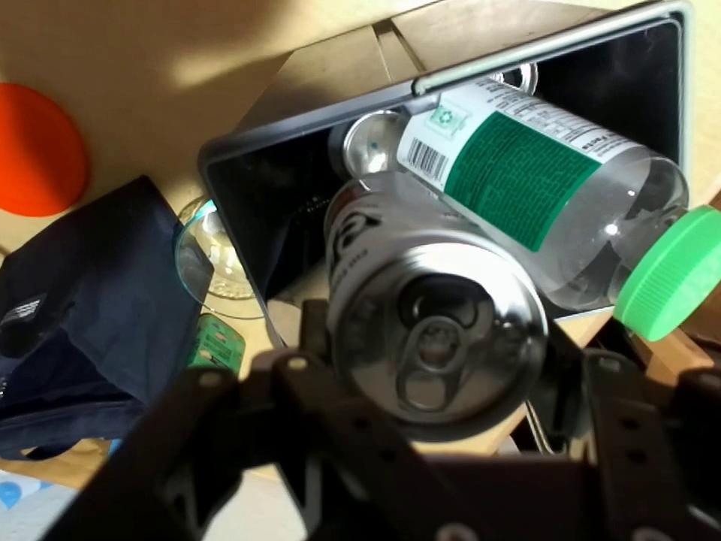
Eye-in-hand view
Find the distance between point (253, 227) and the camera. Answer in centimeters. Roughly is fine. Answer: 30cm
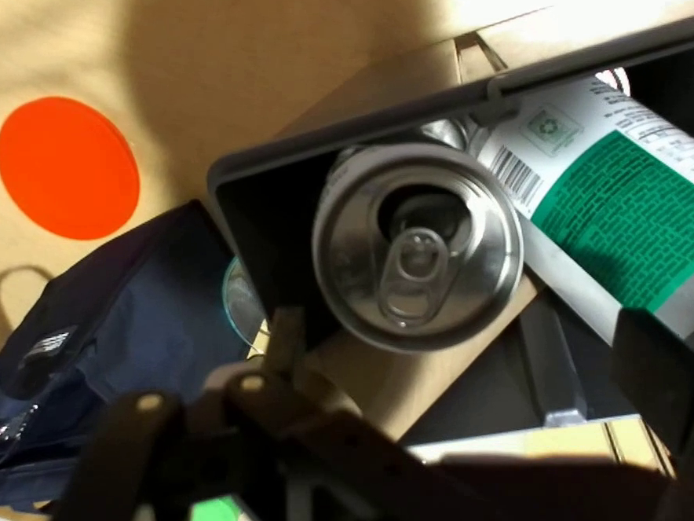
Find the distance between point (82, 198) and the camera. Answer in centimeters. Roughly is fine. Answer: 62cm
